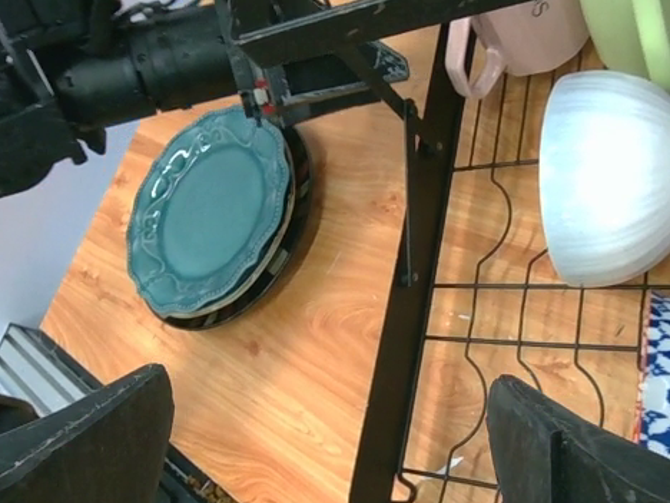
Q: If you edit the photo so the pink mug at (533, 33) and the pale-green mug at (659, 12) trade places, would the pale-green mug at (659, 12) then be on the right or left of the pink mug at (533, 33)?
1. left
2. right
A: 1
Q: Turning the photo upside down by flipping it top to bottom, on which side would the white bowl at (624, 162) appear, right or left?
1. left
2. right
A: 2
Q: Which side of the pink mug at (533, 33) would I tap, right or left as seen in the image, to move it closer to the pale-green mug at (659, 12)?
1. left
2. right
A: 1
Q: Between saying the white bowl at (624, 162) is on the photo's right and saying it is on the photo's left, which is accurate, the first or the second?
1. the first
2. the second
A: 1
